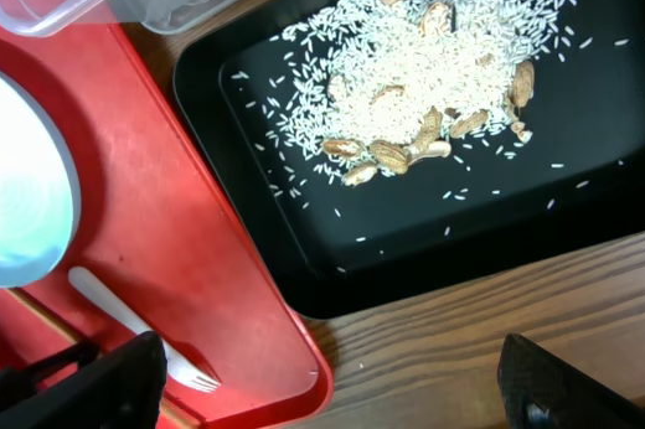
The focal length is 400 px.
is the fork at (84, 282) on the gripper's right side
No.
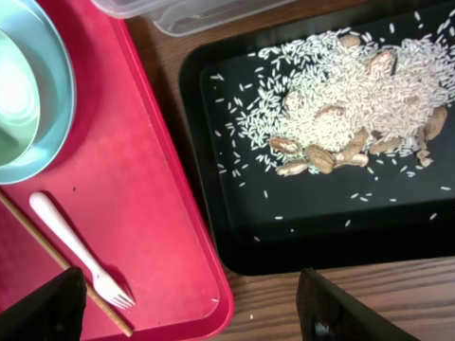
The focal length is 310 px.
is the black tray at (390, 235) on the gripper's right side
Yes.
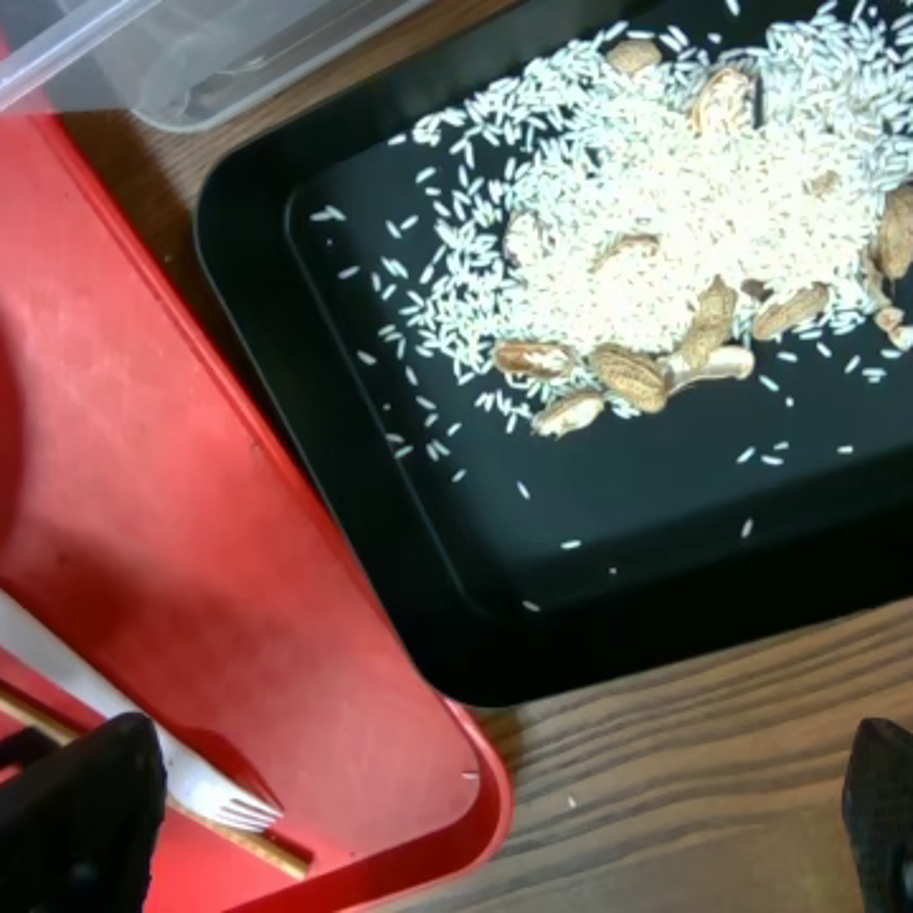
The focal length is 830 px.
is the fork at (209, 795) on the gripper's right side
No.
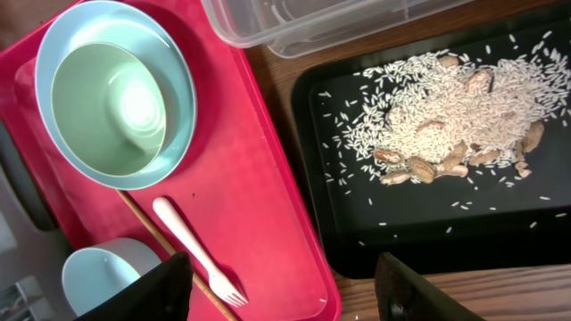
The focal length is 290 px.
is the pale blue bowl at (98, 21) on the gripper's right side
No.
